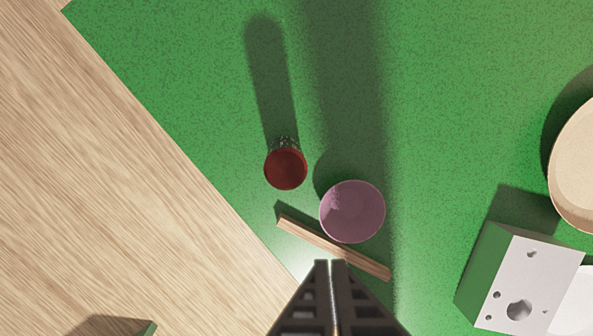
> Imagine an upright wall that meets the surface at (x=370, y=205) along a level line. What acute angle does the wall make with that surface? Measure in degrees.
37
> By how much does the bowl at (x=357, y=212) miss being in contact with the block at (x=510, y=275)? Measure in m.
0.20
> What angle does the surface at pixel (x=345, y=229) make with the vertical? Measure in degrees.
35
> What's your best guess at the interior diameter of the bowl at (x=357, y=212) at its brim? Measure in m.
0.10
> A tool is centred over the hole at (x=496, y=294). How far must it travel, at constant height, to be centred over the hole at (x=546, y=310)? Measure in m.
0.10
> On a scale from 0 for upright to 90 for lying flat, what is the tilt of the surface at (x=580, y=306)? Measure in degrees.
90
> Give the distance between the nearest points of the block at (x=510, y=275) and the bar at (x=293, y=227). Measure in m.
0.14
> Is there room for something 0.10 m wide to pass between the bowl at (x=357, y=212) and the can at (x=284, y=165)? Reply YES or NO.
NO.
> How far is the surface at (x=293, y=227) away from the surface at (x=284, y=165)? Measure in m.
0.17
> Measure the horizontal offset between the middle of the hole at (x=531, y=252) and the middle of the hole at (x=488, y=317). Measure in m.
0.13
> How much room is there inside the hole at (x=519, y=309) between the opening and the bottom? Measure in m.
0.02
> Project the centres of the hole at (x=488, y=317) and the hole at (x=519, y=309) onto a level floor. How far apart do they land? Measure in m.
0.05
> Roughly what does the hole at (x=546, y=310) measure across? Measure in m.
0.01
